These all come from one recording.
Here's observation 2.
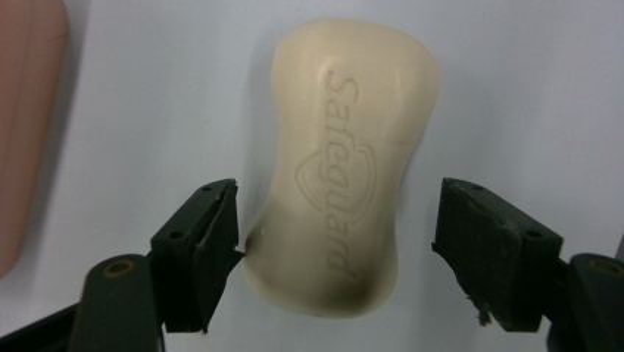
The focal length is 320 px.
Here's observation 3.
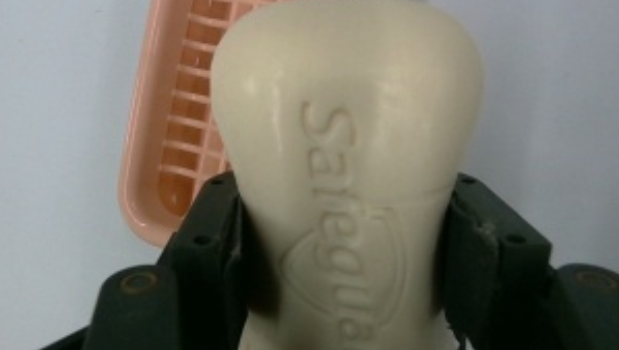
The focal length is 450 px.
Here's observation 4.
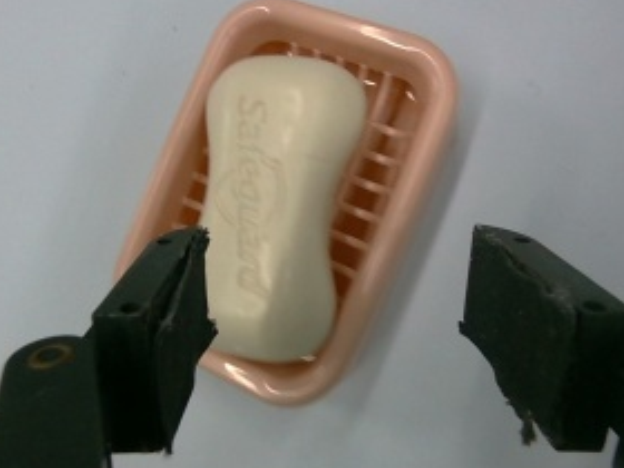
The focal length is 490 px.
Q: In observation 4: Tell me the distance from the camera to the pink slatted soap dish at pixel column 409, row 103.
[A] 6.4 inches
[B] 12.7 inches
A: A
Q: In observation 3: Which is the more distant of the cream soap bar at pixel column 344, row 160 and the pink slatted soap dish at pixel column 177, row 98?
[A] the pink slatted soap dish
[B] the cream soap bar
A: A
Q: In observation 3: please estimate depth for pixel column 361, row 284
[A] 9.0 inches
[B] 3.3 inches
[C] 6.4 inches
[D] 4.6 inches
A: B
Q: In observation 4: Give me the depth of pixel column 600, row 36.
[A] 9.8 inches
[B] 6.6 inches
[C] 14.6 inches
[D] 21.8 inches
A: B
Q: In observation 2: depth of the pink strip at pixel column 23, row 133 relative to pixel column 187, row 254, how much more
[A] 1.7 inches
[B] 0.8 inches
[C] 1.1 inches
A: A
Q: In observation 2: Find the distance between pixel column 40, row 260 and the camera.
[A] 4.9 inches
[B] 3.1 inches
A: A
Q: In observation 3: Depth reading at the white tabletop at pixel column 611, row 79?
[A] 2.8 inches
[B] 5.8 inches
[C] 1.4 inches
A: B
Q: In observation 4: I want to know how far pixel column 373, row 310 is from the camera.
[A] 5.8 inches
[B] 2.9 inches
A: A
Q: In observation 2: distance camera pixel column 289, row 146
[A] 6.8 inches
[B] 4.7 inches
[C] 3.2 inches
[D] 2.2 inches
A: C
